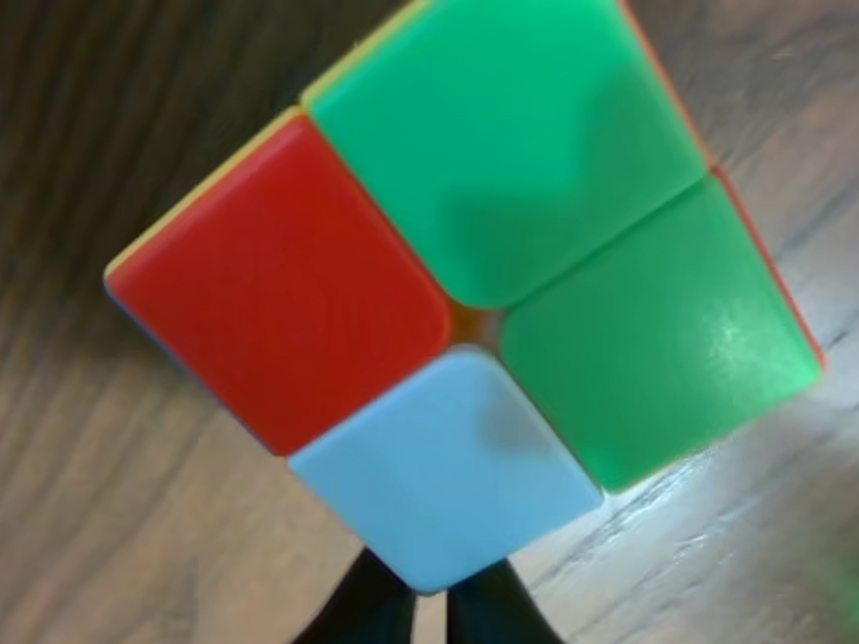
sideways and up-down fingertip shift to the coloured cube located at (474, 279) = right 0.005 metres and up 0.049 metres
